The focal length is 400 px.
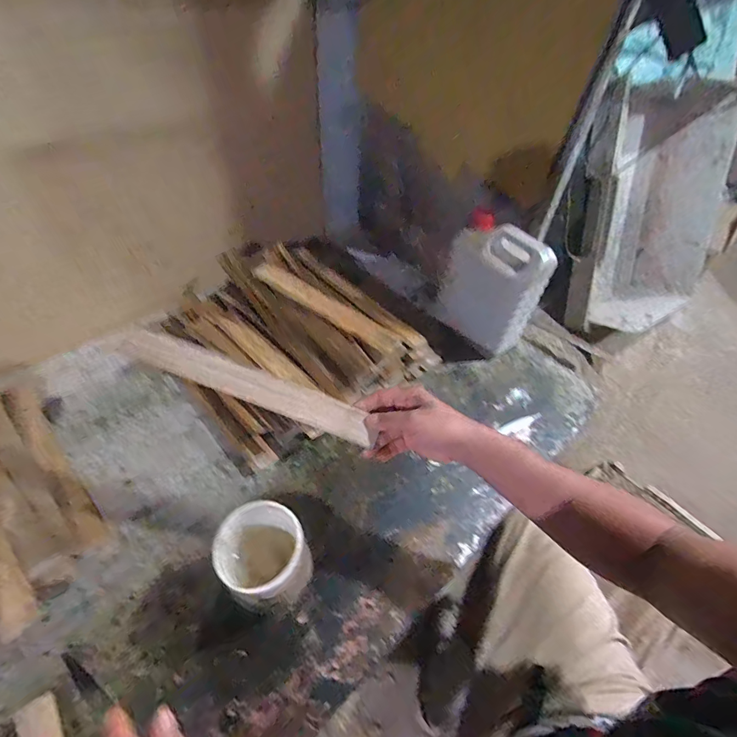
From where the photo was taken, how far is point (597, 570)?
426mm

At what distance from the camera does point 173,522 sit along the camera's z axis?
0.57m

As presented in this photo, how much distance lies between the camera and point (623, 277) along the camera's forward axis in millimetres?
1249

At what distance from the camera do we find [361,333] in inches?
25.74

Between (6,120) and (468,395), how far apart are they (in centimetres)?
81.3

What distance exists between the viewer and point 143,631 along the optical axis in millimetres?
479

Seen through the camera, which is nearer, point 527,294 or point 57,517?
point 57,517

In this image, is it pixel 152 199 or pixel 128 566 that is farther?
pixel 152 199

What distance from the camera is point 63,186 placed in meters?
0.66

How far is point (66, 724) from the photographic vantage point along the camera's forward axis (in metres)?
0.41

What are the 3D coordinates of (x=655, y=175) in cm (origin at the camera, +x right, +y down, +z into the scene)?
(79.2, -53.1, 110.8)

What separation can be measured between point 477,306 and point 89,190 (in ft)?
2.30

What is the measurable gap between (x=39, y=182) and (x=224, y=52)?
381 millimetres

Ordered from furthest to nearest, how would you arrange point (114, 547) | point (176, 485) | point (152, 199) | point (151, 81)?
point (152, 199) > point (151, 81) > point (176, 485) > point (114, 547)

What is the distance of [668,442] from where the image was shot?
3.579 feet

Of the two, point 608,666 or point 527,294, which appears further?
point 527,294

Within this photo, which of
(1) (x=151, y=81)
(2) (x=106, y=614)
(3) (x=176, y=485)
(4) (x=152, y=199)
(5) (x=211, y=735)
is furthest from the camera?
(4) (x=152, y=199)

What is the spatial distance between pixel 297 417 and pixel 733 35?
58.45 inches

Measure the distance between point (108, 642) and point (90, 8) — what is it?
848 mm

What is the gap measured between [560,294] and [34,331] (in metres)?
1.17

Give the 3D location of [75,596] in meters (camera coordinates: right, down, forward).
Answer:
(-0.360, 0.281, 0.496)

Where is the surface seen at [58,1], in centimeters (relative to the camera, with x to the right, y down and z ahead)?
(-42.3, -50.2, 56.4)

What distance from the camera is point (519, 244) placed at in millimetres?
666
